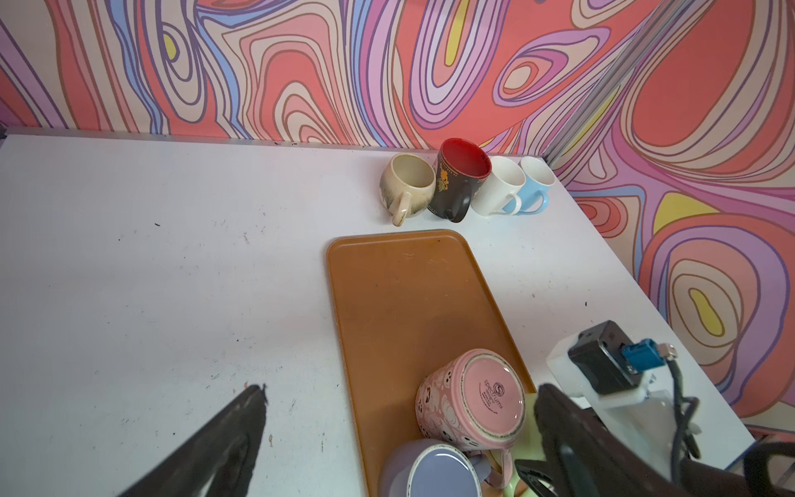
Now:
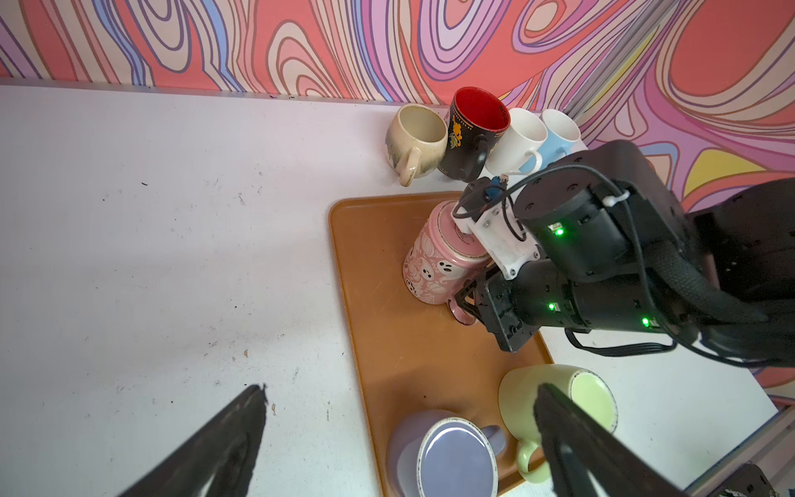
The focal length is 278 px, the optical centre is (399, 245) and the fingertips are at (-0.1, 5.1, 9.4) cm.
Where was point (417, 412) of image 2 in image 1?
[408, 442]
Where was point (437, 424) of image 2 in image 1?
[425, 451]
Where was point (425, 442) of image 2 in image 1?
[415, 468]
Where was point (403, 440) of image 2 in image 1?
[394, 469]
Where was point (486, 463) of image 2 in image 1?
[471, 487]
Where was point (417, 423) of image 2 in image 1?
[408, 452]
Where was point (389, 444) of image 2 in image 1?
[381, 474]
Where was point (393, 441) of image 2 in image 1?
[384, 471]
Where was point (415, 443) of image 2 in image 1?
[405, 471]
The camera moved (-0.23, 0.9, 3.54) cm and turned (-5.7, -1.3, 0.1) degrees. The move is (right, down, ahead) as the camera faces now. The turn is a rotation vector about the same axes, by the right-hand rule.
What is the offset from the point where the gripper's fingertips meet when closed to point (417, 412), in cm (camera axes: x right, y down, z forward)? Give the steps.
In image 1: (408, 442)
Lens distortion: small
With the camera's turn undone = (408, 442) rotated by (5.7, 1.3, -0.1) degrees = (414, 403)
Parallax in y = 403 - 412 = -9 px, too small to triangulate
Estimated depth ≈ 31.4 cm
Right of the camera ≈ 2.0 cm
Down from the camera ≈ 17.7 cm
From the fingertips = (right, down, depth) - fingertips = (2.0, 17.7, 31.4) - (-0.1, 5.1, 9.4) = (2.1, 12.6, 22.0) cm
Would closing now pinch that exact spot? no
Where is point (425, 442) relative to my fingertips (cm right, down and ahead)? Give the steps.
In image 1: (415, 468)
Lens distortion: small, but non-square pixels can throw off triangulation
Estimated depth ≈ 23.6 cm
Right of the camera ≈ 2.2 cm
Down from the camera ≈ 15.7 cm
From the fingertips = (right, down, depth) - fingertips = (2.2, 15.7, 23.6) - (-0.1, 5.1, 9.4) = (2.3, 10.6, 14.2) cm
Would closing now pinch that exact spot? no
